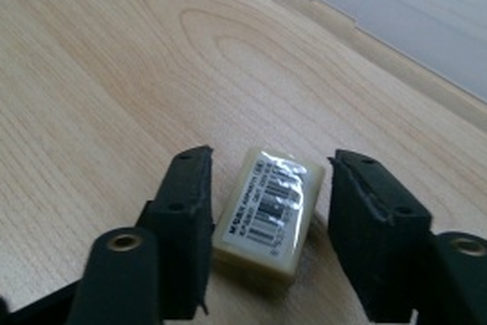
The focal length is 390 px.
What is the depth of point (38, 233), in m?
0.114
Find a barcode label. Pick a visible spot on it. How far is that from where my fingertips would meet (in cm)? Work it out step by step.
Where the fingertips would meet: at (270, 190), depth ≈ 11.2 cm
Barcode label: at (262, 228), depth ≈ 9.3 cm
Forward = object depth - fingertip depth = 9.3 - 11.2 = -1.9 cm
Right of the fingertips ≈ -0.3 cm
Down from the fingertips ≈ 0.8 cm
Straight-line distance = √(forward² + right² + down²) = √((-1.9)² + (-0.3)² + 0.8²) = 2.1 cm
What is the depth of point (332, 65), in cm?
14.3
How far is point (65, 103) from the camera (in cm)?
13.8
